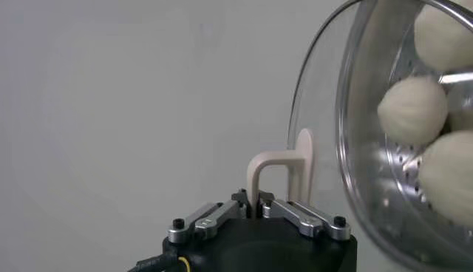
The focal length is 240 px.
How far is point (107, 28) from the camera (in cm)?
53.1
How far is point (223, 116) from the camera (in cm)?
53.4
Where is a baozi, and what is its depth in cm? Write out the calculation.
Location: (414, 109)
Endpoints: (388, 91), (440, 130)
Size in the image = √((440 - 388)² + (130 - 91)²) = 65 px
True size ≈ 6.7 cm
Distance = focal length × true size / size in the image = 240 × 6.7 / 65 = 24.7 cm
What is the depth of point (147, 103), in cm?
54.2
